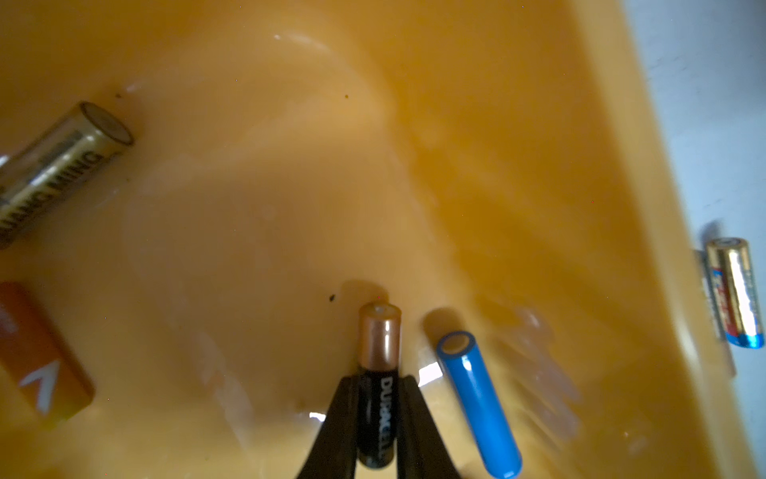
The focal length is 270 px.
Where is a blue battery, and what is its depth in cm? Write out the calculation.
Pixel: (479, 402)
Edge pixels: (463, 413), (498, 398)
Apparent span = √((498 − 463)² + (413 − 398)²) = 38 px
True span ≈ 1.3 cm
Distance = focal length × true span ÷ apparent span = 270 × 1.3 ÷ 38 = 9.2 cm
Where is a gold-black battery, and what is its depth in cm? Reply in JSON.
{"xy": [62, 166], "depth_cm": 7.1}
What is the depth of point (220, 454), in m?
0.10
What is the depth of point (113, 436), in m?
0.09
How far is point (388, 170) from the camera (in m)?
0.09
